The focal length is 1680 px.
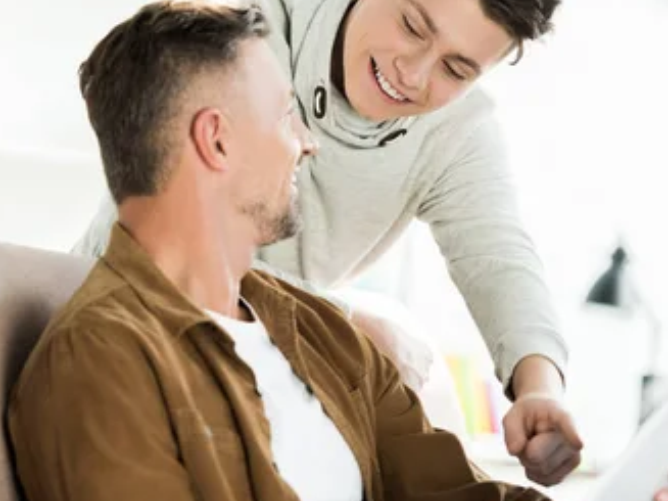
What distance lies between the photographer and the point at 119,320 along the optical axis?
60.5 inches

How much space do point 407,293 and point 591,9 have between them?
1.00 metres

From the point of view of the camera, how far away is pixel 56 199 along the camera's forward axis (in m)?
4.12

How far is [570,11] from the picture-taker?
4.85 meters

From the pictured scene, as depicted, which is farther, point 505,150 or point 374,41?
point 505,150

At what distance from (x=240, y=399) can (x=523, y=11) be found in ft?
2.41

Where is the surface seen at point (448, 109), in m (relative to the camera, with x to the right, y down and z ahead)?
(0.16, -0.20, 2.41)

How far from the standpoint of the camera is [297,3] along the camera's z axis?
2.33 metres

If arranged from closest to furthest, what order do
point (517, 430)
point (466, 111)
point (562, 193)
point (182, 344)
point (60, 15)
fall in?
point (182, 344), point (517, 430), point (466, 111), point (60, 15), point (562, 193)

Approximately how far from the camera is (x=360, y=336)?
194 centimetres

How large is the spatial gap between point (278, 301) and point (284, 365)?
0.09 meters

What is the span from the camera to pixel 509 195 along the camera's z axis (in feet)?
8.13

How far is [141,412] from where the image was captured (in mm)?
1460

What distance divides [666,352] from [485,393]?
0.86m

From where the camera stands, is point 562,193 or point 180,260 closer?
point 180,260

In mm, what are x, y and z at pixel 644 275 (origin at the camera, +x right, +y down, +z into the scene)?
(914, 72, 4976)

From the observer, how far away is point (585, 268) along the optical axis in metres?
4.89

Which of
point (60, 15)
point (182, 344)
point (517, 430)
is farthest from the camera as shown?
point (60, 15)

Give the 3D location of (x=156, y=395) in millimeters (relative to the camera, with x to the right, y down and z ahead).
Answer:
(-159, 130, 1495)

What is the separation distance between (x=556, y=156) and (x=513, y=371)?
276cm

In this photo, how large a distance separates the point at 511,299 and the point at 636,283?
268 centimetres

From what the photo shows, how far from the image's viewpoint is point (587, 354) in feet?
15.8

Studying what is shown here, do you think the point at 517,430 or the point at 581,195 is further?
the point at 581,195
